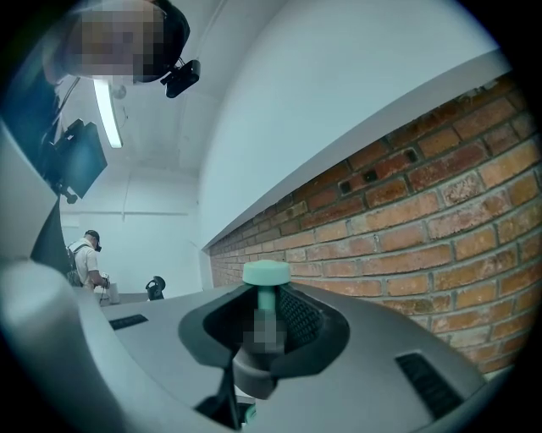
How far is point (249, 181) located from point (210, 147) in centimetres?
142.4

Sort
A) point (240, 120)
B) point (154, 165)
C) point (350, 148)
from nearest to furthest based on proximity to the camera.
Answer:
point (350, 148)
point (240, 120)
point (154, 165)

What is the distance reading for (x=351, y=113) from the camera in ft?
0.596

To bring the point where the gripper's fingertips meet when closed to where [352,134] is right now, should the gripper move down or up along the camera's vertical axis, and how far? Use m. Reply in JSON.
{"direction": "up", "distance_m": 0.229}

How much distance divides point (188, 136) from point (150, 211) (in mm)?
1459

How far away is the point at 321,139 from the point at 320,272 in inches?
15.83

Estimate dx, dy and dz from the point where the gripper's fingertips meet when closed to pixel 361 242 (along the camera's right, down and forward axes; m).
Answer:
(0.263, 0.008, 0.196)

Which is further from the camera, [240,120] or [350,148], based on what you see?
[240,120]

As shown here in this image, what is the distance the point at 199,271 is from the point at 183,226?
86.7 cm

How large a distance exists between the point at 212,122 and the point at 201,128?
0.680 ft

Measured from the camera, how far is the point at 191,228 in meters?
2.186

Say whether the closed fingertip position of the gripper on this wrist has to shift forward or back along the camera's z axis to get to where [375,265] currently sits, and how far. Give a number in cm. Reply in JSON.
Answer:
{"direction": "forward", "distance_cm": 15.9}

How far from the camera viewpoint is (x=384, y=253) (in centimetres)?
24.9

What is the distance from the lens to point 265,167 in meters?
0.429

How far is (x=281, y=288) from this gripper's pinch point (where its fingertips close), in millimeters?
21

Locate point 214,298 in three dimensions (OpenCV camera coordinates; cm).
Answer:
(-3.5, 5.2, 7.4)

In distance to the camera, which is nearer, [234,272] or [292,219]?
[292,219]

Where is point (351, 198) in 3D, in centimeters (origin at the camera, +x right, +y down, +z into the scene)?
(23.9, -6.3, 32.7)

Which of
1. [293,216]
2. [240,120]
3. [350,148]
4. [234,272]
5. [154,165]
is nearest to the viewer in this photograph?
[350,148]

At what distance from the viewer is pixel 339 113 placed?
0.203 metres

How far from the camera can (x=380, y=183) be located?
257mm

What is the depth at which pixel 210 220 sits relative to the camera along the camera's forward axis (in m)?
1.225

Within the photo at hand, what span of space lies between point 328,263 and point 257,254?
46.3 cm

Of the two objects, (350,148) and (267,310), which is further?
(350,148)

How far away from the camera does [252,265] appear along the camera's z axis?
0.100 m

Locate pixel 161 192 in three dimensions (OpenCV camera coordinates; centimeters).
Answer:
(-202.8, -53.2, 199.5)

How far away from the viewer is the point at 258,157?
46.7 cm
